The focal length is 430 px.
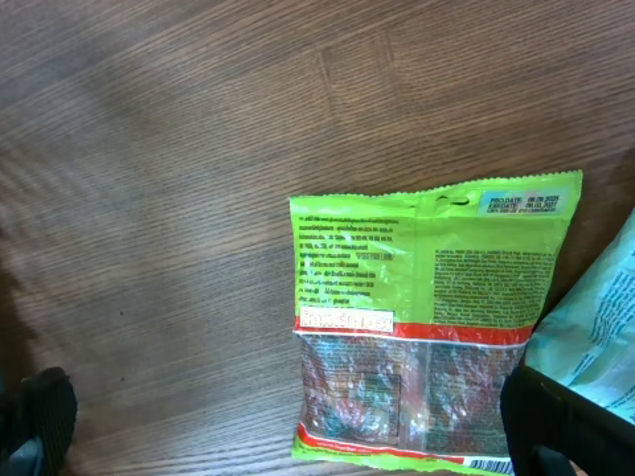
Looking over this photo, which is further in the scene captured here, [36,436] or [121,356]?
[121,356]

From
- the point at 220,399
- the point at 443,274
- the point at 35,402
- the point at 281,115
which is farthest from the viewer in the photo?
the point at 220,399

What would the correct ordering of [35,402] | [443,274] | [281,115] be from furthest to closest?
[281,115]
[443,274]
[35,402]

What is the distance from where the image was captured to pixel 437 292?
0.223 meters

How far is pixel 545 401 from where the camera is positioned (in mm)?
81

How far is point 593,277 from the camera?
0.223m

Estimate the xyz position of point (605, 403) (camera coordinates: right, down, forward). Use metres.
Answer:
(0.147, 0.085, 0.226)

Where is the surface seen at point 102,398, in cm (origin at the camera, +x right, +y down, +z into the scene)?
(-14.3, 10.7, 27.6)

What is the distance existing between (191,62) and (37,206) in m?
0.135

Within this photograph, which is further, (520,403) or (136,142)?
(136,142)

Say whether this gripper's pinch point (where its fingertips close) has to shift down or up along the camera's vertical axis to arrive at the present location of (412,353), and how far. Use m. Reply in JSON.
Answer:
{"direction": "down", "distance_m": 0.027}

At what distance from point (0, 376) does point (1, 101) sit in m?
0.181

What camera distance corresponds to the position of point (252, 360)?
0.266 metres

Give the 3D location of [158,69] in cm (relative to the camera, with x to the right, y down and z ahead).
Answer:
(-9.4, -9.9, 24.7)

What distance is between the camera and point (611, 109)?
0.235 metres

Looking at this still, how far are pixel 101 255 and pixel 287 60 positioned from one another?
0.544 ft

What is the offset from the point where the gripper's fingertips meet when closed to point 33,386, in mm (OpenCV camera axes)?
(-48, -5, -16)

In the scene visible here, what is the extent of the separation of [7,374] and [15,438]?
26.4 cm

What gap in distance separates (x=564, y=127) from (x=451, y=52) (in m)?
0.073

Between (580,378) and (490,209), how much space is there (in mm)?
101

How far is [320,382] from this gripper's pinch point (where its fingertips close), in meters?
0.149

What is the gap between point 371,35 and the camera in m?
0.237

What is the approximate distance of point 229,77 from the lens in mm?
245

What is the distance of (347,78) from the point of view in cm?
24.1

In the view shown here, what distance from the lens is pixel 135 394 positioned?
0.274 m

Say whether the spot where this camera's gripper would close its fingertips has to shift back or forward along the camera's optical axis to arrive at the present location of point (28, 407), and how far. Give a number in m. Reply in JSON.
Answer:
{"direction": "back", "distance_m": 0.018}

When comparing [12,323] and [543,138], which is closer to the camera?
[543,138]
